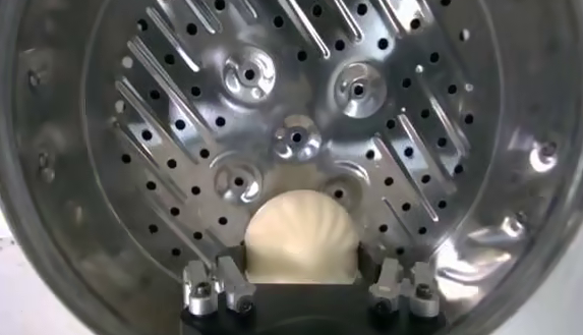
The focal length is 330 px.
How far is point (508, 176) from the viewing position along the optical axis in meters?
0.220

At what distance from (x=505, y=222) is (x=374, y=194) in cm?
8.3

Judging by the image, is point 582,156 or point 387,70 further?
point 387,70

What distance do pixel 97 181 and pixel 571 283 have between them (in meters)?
0.580

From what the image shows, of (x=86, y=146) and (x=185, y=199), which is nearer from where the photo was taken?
(x=86, y=146)

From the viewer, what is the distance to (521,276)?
0.616 feet

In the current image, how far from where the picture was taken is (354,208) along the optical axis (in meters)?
0.243

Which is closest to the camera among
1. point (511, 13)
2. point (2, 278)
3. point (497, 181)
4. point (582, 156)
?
point (582, 156)

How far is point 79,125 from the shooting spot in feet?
0.663

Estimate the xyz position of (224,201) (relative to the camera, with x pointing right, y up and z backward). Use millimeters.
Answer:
(-48, -24, -238)

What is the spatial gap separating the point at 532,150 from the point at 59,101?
0.919ft

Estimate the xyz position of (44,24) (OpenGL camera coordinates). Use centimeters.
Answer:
(-11.9, 6.8, -15.8)

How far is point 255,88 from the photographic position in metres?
0.216

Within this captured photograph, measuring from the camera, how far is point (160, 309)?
216mm

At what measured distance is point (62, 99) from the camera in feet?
0.610

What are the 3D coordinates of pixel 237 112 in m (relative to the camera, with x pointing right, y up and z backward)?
(-0.036, 0.036, -0.220)

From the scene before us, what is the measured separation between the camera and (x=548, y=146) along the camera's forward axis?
0.633 feet

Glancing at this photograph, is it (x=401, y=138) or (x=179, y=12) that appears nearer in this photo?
(x=179, y=12)

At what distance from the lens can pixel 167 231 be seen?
0.243 metres

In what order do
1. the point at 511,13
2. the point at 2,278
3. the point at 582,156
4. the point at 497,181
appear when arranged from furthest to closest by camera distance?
the point at 2,278 → the point at 497,181 → the point at 511,13 → the point at 582,156

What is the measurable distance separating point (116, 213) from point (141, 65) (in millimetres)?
102

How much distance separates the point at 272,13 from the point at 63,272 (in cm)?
18.7
